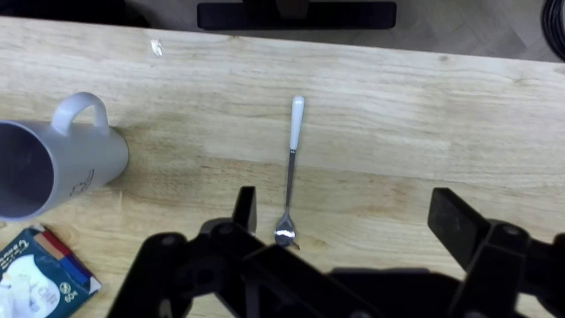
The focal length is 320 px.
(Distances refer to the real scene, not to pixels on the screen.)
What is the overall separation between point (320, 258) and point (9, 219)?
31.0 centimetres

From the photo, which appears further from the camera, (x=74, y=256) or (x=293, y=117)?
(x=74, y=256)

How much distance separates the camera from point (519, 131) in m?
0.362

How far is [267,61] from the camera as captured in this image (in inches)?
14.37

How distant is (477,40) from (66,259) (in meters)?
1.156

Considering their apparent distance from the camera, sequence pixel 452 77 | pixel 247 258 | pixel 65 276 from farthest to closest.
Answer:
pixel 65 276 → pixel 452 77 → pixel 247 258

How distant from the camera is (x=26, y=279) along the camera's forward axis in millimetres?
388

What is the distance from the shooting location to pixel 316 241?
15.46 inches

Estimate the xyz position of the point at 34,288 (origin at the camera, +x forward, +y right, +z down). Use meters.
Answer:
(0.389, -0.299, 0.154)

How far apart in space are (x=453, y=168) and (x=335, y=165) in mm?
134

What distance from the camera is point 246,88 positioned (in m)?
0.371

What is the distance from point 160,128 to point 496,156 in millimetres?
389

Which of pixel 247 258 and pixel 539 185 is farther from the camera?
pixel 539 185

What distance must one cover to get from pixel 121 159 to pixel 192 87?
0.117 metres

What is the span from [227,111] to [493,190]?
0.320 m

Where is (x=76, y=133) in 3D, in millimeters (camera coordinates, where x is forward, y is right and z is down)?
(301, -193, -25)

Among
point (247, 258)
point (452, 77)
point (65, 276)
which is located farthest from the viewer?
point (65, 276)

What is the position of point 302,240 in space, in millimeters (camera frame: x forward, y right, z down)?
(394, 23, 98)

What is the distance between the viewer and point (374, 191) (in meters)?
0.380

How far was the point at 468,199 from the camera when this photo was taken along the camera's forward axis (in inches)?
14.79

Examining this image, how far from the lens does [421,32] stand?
0.998 meters

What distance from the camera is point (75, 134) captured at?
0.298 m
